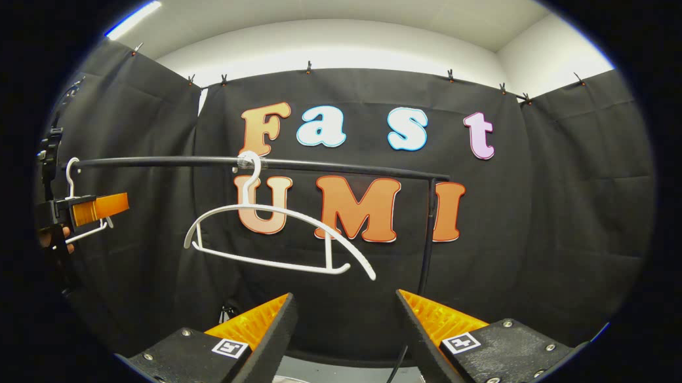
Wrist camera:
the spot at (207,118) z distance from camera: 114.0cm.
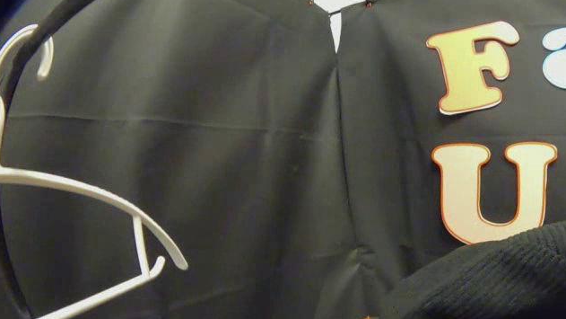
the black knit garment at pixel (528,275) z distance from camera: 7.4cm.
